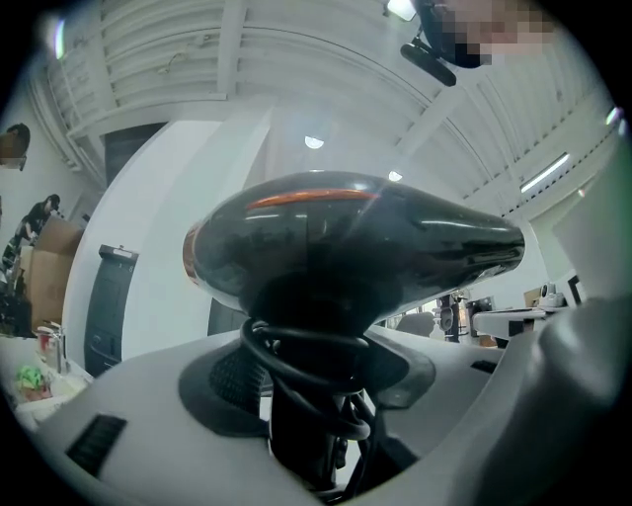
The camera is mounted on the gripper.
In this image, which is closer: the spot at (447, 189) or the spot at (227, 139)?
the spot at (227, 139)
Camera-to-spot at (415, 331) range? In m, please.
~1.07 meters
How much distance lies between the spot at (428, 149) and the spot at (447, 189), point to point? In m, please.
~0.79 meters
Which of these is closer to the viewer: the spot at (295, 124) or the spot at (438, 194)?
the spot at (295, 124)
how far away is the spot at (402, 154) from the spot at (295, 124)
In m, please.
~1.20 meters
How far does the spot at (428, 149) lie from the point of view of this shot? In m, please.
~1.32 meters
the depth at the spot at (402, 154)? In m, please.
~1.38 meters
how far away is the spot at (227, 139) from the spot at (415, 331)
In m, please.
~1.88 meters
